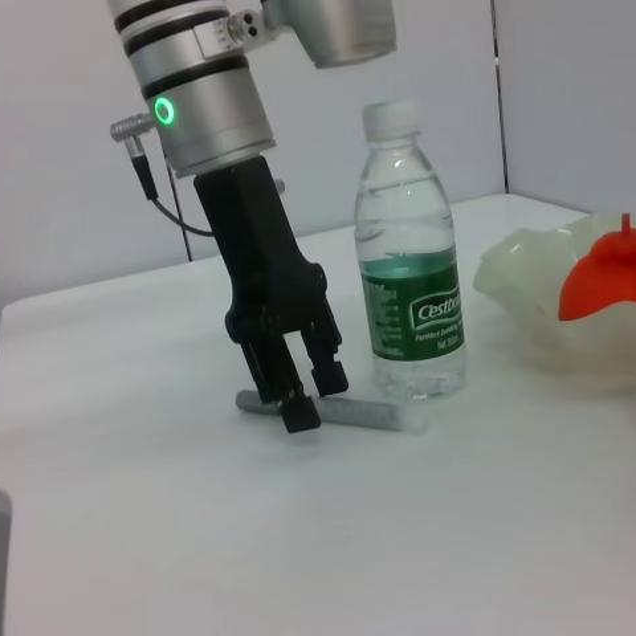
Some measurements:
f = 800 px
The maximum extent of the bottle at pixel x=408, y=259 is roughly 17.6 cm.
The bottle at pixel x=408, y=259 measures 5.8 cm across.
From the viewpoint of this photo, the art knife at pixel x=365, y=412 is 46.7 cm away.
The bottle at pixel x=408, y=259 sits 46.4 cm from the camera.
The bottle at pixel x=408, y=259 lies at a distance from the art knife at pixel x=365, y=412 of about 9.3 cm.
